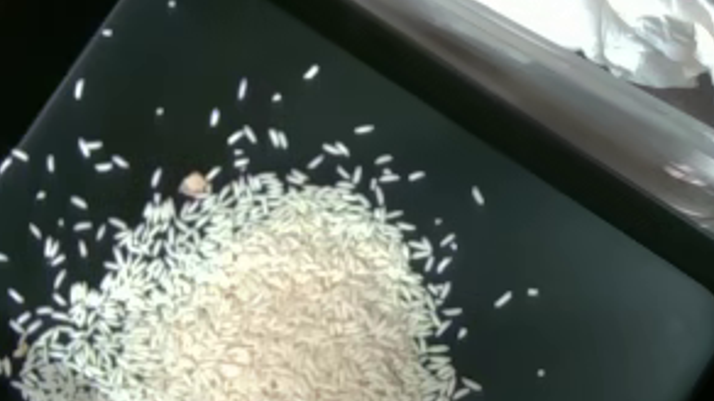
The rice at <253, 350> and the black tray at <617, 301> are 12.5 cm apart.
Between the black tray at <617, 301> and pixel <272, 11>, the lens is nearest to the black tray at <617, 301>.
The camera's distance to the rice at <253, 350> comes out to 28.3 cm.
